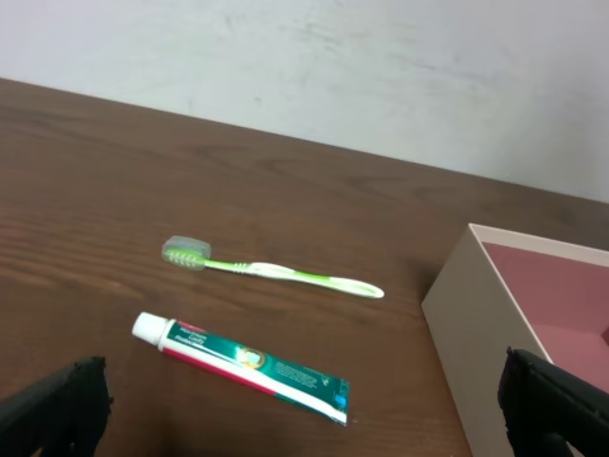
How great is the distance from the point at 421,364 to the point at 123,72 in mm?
496

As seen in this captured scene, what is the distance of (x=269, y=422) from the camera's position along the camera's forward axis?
0.808 ft

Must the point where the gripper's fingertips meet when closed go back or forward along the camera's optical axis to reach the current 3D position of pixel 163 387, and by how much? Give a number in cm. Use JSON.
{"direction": "forward", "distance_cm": 15.1}

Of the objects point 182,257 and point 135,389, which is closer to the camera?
point 135,389

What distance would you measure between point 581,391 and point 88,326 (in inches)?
10.84

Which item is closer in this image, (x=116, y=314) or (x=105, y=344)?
(x=105, y=344)

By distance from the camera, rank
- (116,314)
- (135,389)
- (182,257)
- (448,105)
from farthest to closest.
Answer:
(448,105) → (182,257) → (116,314) → (135,389)

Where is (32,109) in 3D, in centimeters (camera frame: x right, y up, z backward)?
(-32.4, 14.1, -48.0)

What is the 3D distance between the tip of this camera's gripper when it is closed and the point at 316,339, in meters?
0.220

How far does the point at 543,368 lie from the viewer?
84mm

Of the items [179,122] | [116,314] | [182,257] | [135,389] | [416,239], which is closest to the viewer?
[135,389]

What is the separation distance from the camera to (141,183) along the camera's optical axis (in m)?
0.415

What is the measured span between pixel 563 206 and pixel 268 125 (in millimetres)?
477

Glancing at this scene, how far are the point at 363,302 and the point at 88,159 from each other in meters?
0.318

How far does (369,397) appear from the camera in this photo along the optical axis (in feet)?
0.914

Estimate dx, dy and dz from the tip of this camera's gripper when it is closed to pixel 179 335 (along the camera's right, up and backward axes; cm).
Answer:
(-7.6, -3.4, -16.3)

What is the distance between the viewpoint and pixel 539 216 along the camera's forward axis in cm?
60.0

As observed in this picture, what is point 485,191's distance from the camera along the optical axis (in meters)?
0.623

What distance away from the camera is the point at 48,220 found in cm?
33.9

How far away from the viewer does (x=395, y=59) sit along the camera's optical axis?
54.4cm

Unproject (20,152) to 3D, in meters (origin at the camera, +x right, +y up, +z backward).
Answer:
(-0.285, 0.076, -0.405)

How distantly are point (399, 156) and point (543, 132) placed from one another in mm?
219

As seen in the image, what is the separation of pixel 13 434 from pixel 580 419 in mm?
94

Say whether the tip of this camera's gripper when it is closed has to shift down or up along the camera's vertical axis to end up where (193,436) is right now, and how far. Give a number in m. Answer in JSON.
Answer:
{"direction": "down", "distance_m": 0.082}

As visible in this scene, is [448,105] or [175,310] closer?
[175,310]

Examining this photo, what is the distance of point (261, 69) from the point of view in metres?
0.540

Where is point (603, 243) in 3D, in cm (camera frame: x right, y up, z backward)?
(41.7, -2.0, -57.8)
